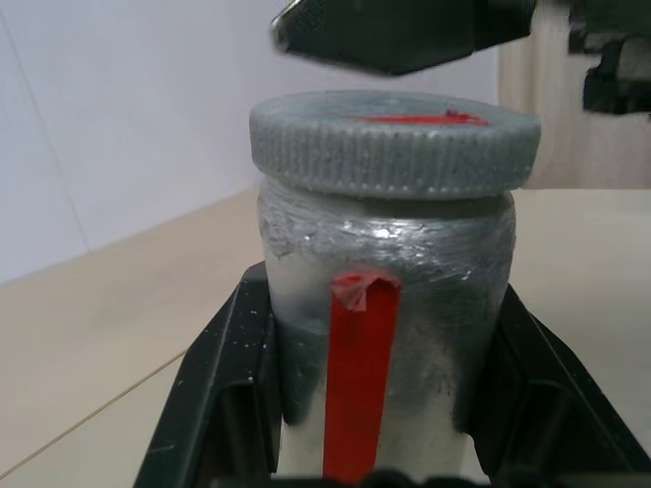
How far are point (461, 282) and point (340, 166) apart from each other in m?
0.024

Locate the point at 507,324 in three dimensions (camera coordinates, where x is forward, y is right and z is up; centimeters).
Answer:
(6.8, 3.1, -1.4)

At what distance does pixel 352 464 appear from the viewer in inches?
2.65

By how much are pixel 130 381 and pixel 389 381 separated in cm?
28.3

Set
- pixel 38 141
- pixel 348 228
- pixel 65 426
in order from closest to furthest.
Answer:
1. pixel 348 228
2. pixel 65 426
3. pixel 38 141

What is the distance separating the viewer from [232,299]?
0.241 ft

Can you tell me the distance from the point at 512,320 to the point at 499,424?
1.7cm

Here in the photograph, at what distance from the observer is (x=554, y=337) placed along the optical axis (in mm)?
67

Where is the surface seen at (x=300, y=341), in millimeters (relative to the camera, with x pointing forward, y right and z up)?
(65, -4, -16)

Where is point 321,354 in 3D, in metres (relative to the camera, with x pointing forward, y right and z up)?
(0.064, -0.001, -0.017)

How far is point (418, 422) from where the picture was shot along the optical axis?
0.217ft

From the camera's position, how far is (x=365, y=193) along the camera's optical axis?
0.175ft

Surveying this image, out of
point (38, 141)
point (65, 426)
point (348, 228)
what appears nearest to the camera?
point (348, 228)

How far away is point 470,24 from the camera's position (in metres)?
0.088

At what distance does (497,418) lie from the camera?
65mm

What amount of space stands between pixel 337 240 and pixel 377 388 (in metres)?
0.024

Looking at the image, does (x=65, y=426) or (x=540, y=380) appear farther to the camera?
(x=65, y=426)

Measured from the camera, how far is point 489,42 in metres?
0.092

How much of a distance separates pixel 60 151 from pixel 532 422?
676 millimetres

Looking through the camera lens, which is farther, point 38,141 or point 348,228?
point 38,141

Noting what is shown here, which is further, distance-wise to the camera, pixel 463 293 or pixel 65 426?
pixel 65 426

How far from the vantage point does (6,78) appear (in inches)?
20.25
